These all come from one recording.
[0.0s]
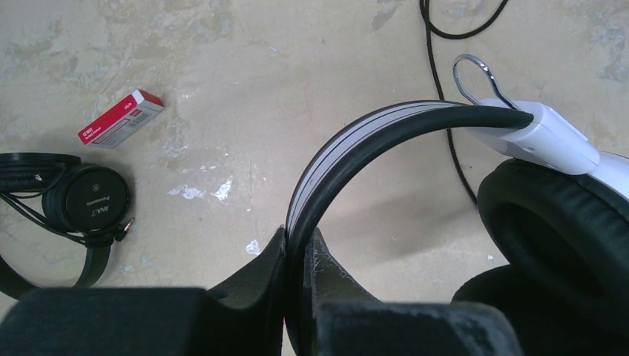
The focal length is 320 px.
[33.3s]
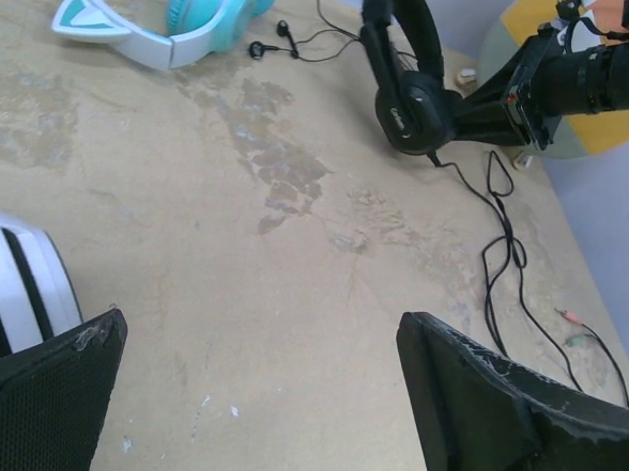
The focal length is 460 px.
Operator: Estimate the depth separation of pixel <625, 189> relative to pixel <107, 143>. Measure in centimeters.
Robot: The range offset of pixel <625, 189> beyond pixel <107, 143> is 40cm.
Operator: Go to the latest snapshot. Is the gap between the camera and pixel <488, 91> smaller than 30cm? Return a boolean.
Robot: False
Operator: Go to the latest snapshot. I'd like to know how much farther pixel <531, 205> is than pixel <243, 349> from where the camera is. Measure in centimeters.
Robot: How much farther pixel <531, 205> is than pixel <243, 349> from the camera: 36cm.
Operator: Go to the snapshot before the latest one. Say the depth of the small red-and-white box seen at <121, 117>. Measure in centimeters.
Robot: The camera sees the small red-and-white box seen at <121, 117> at a depth of 31cm.
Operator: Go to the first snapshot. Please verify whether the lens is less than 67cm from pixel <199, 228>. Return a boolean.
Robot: True
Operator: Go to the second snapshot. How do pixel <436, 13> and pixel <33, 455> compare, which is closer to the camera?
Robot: Of pixel <436, 13> and pixel <33, 455>, the shallower in depth is pixel <33, 455>.
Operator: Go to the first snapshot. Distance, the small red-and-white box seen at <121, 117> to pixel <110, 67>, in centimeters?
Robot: A straight line from the small red-and-white box seen at <121, 117> to pixel <110, 67> would be 8cm long.
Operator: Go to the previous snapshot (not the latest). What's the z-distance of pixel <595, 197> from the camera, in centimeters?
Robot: Measured from the camera, pixel <595, 197> is 13cm away.
